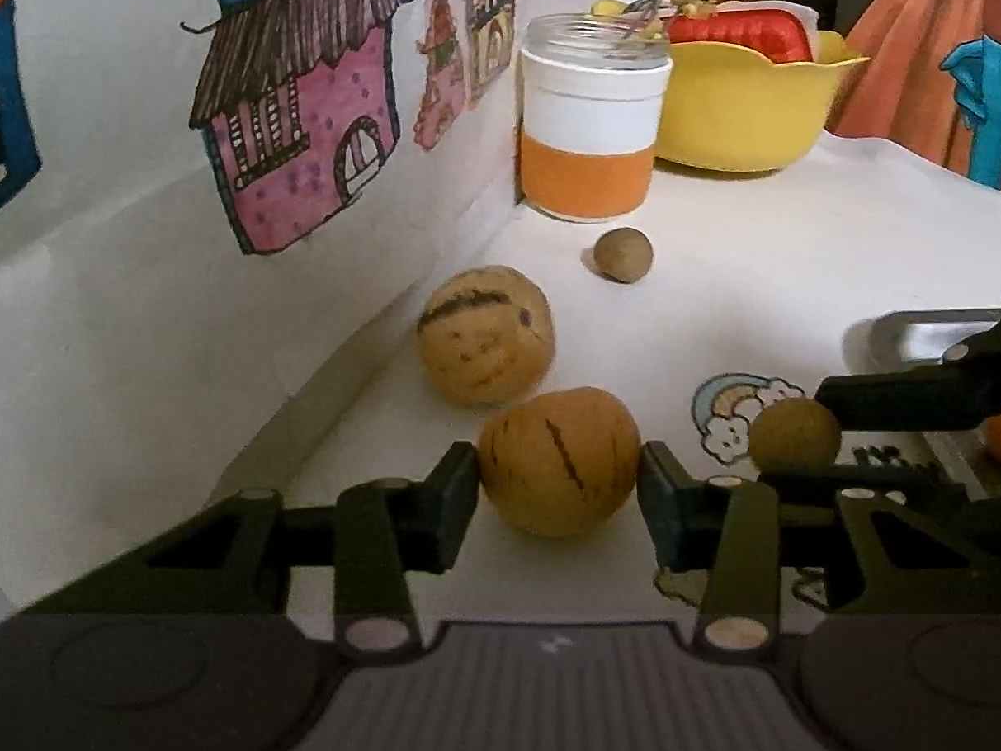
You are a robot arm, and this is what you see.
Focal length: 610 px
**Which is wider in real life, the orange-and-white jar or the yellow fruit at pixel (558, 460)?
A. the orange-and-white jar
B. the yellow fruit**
A

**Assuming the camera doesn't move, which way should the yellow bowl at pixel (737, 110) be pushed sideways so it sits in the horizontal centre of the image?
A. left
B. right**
A

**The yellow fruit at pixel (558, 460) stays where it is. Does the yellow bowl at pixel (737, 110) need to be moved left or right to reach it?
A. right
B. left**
B

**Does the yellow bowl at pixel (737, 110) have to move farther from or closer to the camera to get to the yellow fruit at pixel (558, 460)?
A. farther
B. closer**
B

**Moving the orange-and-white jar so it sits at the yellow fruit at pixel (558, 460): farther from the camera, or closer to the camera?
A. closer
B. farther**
A

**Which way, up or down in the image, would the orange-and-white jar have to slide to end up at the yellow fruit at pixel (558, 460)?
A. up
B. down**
B

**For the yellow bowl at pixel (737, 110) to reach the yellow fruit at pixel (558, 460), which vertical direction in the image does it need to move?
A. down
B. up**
A

